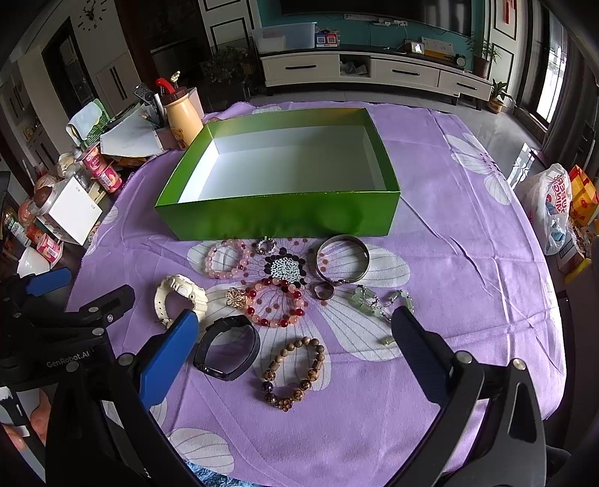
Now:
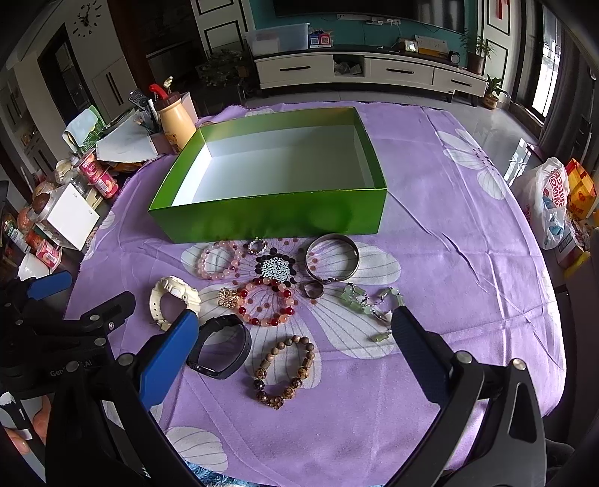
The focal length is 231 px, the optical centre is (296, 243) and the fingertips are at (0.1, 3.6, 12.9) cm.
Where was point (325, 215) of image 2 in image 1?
[335, 215]
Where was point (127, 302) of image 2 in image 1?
[126, 295]
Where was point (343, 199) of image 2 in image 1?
[353, 200]
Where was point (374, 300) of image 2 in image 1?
[383, 303]
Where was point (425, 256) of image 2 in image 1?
[433, 259]
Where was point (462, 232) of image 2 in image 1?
[469, 236]
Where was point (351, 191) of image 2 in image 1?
[362, 193]
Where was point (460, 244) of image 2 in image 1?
[467, 248]
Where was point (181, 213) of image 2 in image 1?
[187, 210]
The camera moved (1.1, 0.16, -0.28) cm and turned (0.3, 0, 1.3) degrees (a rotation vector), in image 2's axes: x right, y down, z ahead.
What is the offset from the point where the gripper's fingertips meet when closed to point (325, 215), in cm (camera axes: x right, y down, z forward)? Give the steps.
Same point in image 1: (335, 215)
Lens distortion: small
Without the rotation = (335, 215) rotated by (-0.3, 0, -1.3) degrees = (334, 215)
Shift in x = 334 - 325 = 9 px, too small to triangulate
Estimated depth ≈ 23.9 cm
Right of the camera = (x - centre x) · depth / focal length = (325 - 296) · 23.9 / 231 = 3.0 cm
Down from the camera = (y - centre y) · depth / focal length = (215 - 243) · 23.9 / 231 = -2.9 cm
From the fingertips = (right, down, depth) - fingertips = (3.0, -2.9, 23.9) - (0.1, 3.6, 12.9) = (2.9, -6.5, 11.0) cm
Would the fingertips close on that exact spot? no
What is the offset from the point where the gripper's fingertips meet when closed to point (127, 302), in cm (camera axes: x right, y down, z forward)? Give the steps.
Same point in image 1: (126, 295)
Lens distortion: too large to triangulate
Estimated depth ≈ 13.0 cm
Right of the camera ≈ -12.1 cm
Down from the camera ≈ 4.2 cm
From the fingertips = (right, down, depth) - fingertips = (-12.1, 4.2, 13.0) - (0.1, 3.6, 12.9) = (-12.2, 0.6, 0.1) cm
Would the fingertips close on that exact spot? no
